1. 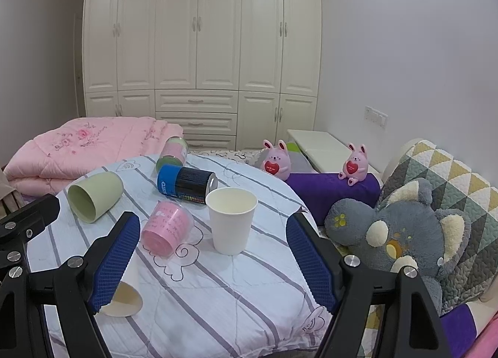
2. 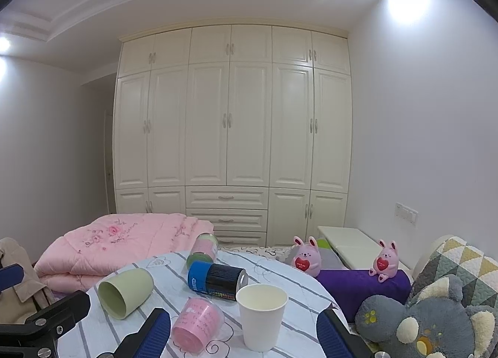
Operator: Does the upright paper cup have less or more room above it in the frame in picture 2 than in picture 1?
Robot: More
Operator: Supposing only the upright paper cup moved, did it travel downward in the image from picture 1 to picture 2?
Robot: Yes
